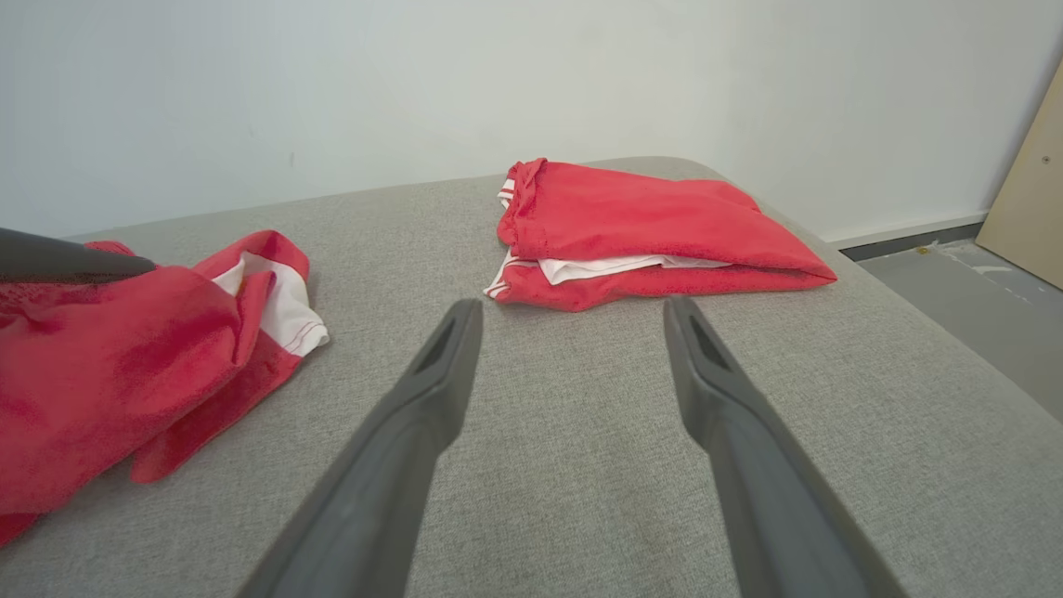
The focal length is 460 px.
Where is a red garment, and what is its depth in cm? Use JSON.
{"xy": [586, 214], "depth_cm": 30.8}
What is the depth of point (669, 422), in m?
0.214
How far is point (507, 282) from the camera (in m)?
0.264
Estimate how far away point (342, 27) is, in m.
0.513
